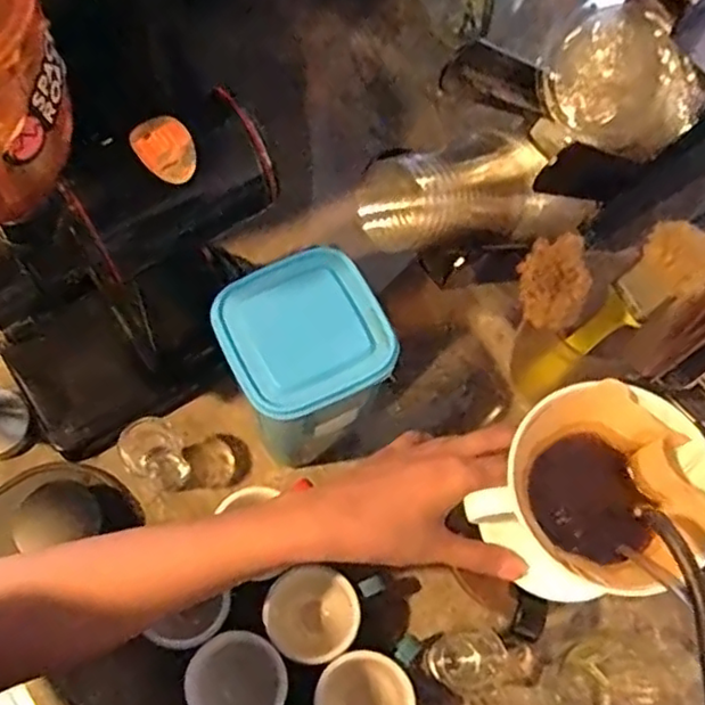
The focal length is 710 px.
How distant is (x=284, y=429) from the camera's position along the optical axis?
1.798 feet

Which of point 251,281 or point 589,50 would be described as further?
point 589,50

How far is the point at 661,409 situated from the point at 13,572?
0.371 meters

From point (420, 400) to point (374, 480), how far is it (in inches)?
6.89

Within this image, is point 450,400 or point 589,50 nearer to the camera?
point 589,50

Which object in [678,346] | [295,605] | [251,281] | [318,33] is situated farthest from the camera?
[318,33]

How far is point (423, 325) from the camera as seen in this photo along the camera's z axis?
0.615 metres

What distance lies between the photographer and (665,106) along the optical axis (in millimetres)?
504

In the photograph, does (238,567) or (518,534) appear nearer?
(238,567)

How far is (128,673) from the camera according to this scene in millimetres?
474

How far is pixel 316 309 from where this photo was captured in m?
0.445

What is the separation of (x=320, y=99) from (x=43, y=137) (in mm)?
591

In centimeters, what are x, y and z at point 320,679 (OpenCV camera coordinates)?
(-2.0, 21.0, 44.3)

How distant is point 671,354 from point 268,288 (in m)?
0.342

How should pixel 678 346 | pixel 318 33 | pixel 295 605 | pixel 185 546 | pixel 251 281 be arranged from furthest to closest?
pixel 318 33
pixel 678 346
pixel 295 605
pixel 251 281
pixel 185 546

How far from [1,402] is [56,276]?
0.173 metres

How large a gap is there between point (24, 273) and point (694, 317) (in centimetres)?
48.5

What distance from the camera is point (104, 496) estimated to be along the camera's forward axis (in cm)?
54.7

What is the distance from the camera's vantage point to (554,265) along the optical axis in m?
0.443

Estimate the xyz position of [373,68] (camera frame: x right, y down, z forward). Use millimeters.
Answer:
(23, -328, 855)

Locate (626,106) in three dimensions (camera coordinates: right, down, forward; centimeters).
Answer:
(19.0, -17.0, 51.8)

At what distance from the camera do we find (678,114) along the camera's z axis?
0.512 meters

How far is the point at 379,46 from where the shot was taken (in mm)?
838
